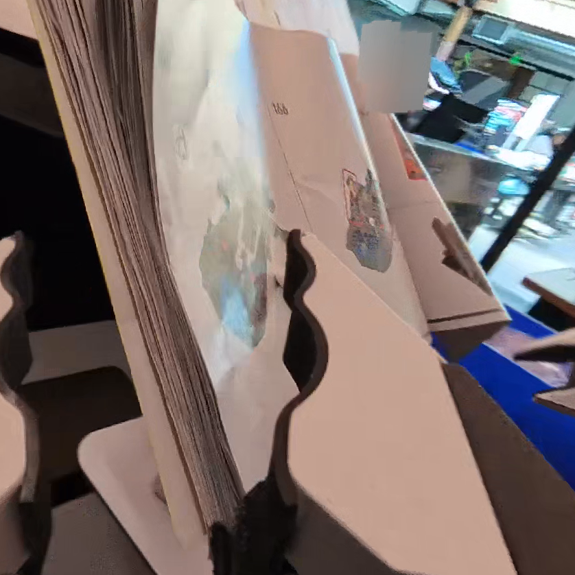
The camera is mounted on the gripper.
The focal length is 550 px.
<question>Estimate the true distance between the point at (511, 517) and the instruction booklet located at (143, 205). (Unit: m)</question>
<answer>It comes to 0.118 m.</answer>
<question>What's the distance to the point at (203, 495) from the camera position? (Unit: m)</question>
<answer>Maybe 0.160 m.</answer>
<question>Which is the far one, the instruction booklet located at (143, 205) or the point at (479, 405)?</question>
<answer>the instruction booklet located at (143, 205)</answer>
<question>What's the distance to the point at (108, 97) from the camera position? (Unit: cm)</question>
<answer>Estimated at 15.1 cm.</answer>
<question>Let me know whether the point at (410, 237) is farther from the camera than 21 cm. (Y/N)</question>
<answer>Y</answer>
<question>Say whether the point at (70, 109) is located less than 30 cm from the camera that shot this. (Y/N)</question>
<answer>Y</answer>
